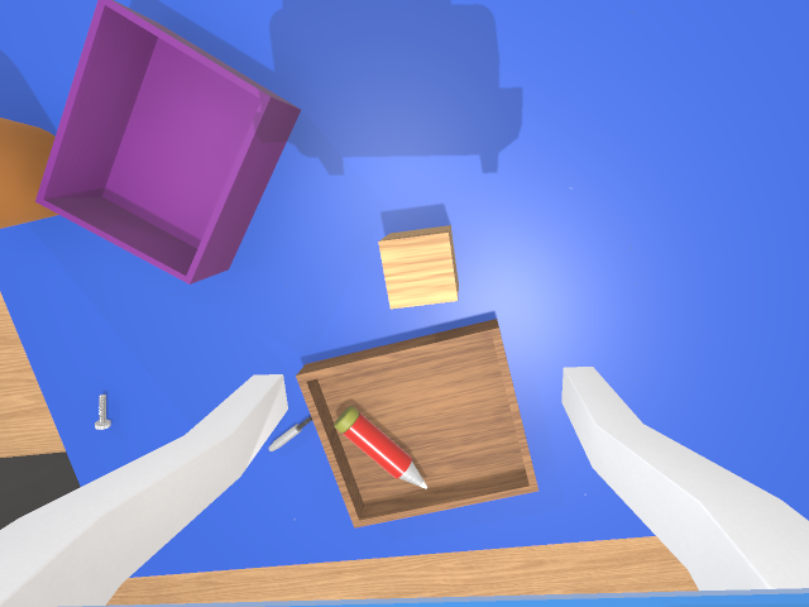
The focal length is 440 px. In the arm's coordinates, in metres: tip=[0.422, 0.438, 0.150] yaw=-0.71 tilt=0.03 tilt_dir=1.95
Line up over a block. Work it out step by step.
Block: pixel (420, 267)
Going straight down, the gripper lands at: (446, 278)
Error right in the picture ≈ -0.014 m
Error up in the picture ≈ 0.007 m
Picture right, in the arm's axes = (cos(yaw), sin(yaw)) = (cos(-0.71), sin(-0.71)) = (0.758, -0.652)
Picture up, in the arm's axes = (-sin(yaw), cos(yaw)) = (0.652, 0.758)
Move = error right × picture right + error up × picture up = -0.014 × (0.758, -0.652) + 0.007 × (0.652, 0.758) = (-0.006, 0.014) m
New position = tip + move = (0.422, 0.438) + (-0.006, 0.014) = (0.416, 0.452) m
Length of the move = √((-0.006)² + 0.014²) = 0.015 m
Lined up before moving (within 0.02 m)? 0.015 < 0.02, so yes
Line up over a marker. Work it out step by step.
Marker: pixel (378, 447)
Going straight down, the gripper lands at: (446, 278)
Error right in the picture ≈ -0.053 m
Error up in the picture ≈ -0.127 m
Picture right, in the arm's axes = (cos(yaw), sin(yaw)) = (cos(-0.71), sin(-0.71)) = (0.758, -0.652)
Picture up, in the arm's axes = (-sin(yaw), cos(yaw)) = (0.652, 0.758)
Move = error right × picture right + error up × picture up = -0.053 × (0.758, -0.652) + (-0.127) × (0.652, 0.758) = (-0.123, -0.062) m
New position = tip + move = (0.422, 0.438) + (-0.123, -0.062) = (0.299, 0.376) m
Length of the move = √((-0.123)² + (-0.062)²) = 0.138 m
Lined up before moving (within 0.02 m)? 0.138 ≥ 0.02, so no
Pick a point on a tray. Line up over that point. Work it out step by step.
Tray: pixel (425, 421)
Going straight down, the gripper lands at: (446, 278)
Error right in the picture ≈ -0.020 m
Error up in the picture ≈ -0.118 m
Picture right, in the arm's axes = (cos(yaw), sin(yaw)) = (cos(-0.71), sin(-0.71)) = (0.758, -0.652)
Picture up, in the arm's axes = (-sin(yaw), cos(yaw)) = (0.652, 0.758)
Move = error right × picture right + error up × picture up = -0.020 × (0.758, -0.652) + (-0.118) × (0.652, 0.758) = (-0.092, -0.076) m
New position = tip + move = (0.422, 0.438) + (-0.092, -0.076) = (0.330, 0.362) m
Length of the move = √((-0.092)² + (-0.076)²) = 0.119 m
Lined up before moving (within 0.02 m)? 0.119 ≥ 0.02, so no
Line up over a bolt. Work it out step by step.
Bolt: pixel (103, 415)
Going straight down, the gripper lands at: (446, 278)
Error right in the picture ≈ -0.263 m
Error up in the picture ≈ -0.108 m
Picture right, in the arm's axes = (cos(yaw), sin(yaw)) = (cos(-0.71), sin(-0.71)) = (0.758, -0.652)
Picture up, in the arm's axes = (-sin(yaw), cos(yaw)) = (0.652, 0.758)
Move = error right × picture right + error up × picture up = -0.263 × (0.758, -0.652) + (-0.108) × (0.652, 0.758) = (-0.270, 0.090) m
New position = tip + move = (0.422, 0.438) + (-0.270, 0.090) = (0.152, 0.528) m
Length of the move = √((-0.270)² + 0.090²) = 0.285 m
Lined up before moving (within 0.02 m)? 0.285 ≥ 0.02, so no
